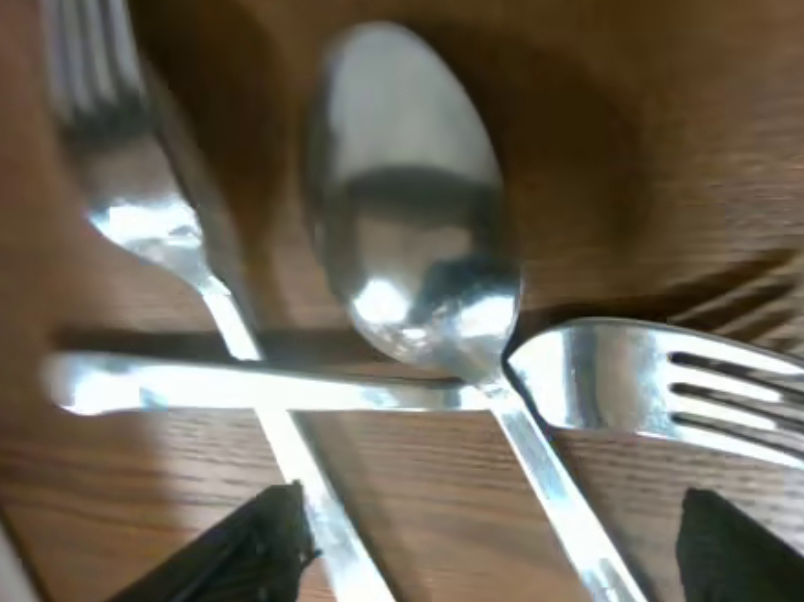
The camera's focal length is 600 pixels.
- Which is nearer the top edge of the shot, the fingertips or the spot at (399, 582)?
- the fingertips
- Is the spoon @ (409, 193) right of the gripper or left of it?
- left
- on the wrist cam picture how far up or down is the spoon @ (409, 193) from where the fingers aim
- up by 2in
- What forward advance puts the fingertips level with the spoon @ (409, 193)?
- 1in
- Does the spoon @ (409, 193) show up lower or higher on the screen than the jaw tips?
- higher
